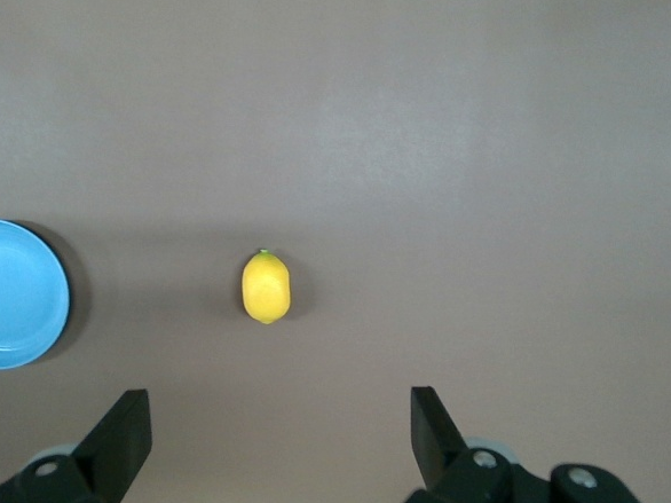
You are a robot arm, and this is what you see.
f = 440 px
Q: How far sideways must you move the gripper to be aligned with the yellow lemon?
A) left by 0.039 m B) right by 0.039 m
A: A) left by 0.039 m
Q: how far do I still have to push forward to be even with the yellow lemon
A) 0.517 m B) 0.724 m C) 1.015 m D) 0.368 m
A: D) 0.368 m
